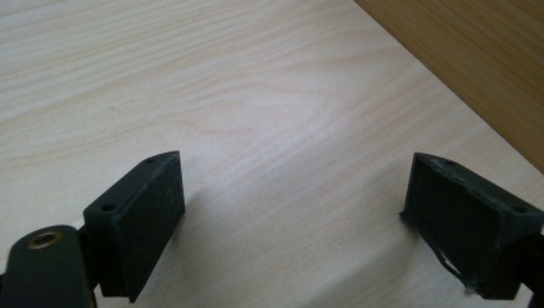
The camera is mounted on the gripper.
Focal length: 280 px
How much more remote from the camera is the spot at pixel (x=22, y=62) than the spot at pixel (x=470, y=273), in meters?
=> 0.068 m
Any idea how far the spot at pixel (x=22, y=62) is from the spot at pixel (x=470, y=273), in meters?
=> 0.199 m
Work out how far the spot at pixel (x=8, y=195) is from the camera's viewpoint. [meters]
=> 0.103 m
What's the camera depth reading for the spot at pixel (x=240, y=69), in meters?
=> 0.132 m
